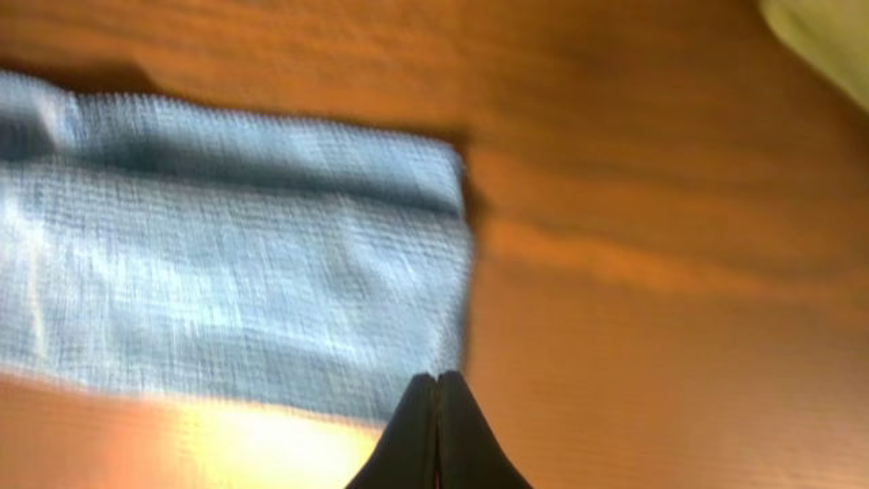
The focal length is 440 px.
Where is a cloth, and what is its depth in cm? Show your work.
Position in the image: (236, 243)
Endpoints: (202, 396), (246, 112)
Apparent size = sqrt((246 - 202)**2 + (396 - 112)**2) = 287 px
Actual size ~ 12.2 cm
Depth = focal length * actual size / apparent size = 440 * 12.2 / 287 = 18.7 cm
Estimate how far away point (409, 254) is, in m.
0.180
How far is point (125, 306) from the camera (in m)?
0.179
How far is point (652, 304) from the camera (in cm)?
18.6
